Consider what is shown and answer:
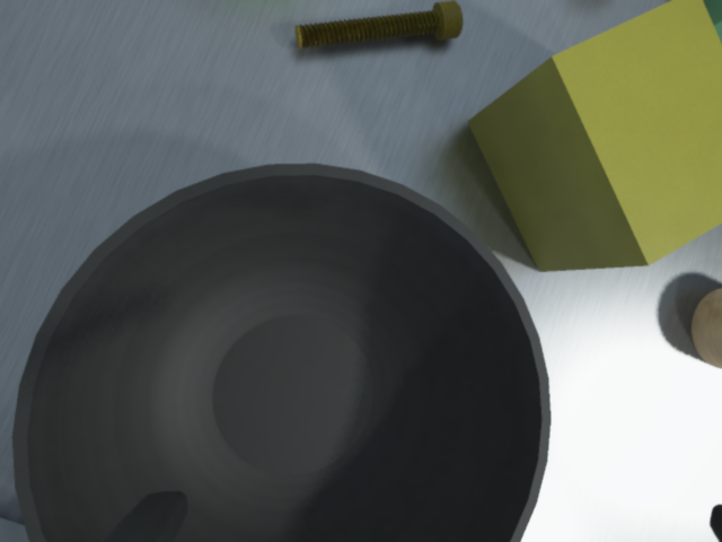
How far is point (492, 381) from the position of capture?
19.4 cm

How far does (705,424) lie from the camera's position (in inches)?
9.52

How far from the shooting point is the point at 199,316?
0.202 meters

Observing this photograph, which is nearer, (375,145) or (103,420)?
(103,420)

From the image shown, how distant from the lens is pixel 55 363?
0.160 meters

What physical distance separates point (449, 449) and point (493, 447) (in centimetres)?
1.7

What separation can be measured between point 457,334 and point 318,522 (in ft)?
0.247

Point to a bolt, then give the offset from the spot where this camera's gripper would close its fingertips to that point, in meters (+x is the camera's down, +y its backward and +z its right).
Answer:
[384, 27], offset (-0.121, -0.115, -0.006)

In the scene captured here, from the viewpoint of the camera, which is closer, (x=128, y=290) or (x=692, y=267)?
(x=128, y=290)

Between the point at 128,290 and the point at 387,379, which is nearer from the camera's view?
the point at 128,290

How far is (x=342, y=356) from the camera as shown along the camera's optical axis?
0.701 feet

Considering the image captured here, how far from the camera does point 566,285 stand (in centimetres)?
23.3

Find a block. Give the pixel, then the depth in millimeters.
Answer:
(626, 143), 166 millimeters

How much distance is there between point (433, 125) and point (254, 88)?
0.063 metres

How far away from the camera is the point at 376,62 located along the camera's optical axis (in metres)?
0.223

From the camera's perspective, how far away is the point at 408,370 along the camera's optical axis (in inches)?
8.44

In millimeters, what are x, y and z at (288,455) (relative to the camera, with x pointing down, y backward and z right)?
(61, -210, -24)

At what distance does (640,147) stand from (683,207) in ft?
0.068

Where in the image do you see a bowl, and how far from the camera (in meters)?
(288, 372), 0.211 meters

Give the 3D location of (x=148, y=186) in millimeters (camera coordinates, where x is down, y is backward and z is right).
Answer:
(-27, -209, -68)
